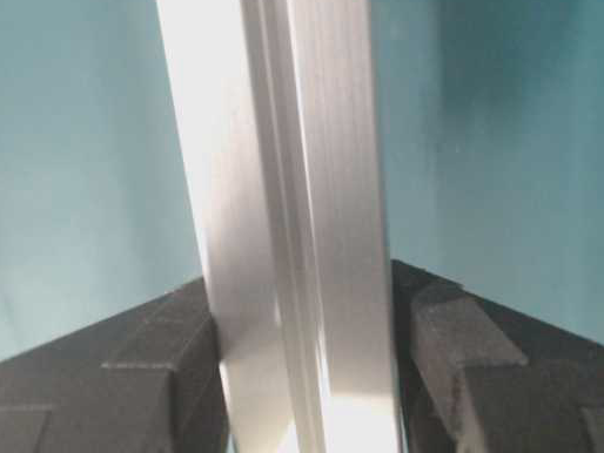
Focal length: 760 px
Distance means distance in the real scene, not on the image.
measured distance the spot at <487, 369> to the spot at <416, 116> - 226 mm.
camera depth of the spot at <487, 369> - 90 mm.
the spot at <12, 310> z-depth - 355 mm.
the spot at <358, 2> depth from viewpoint - 104 mm.
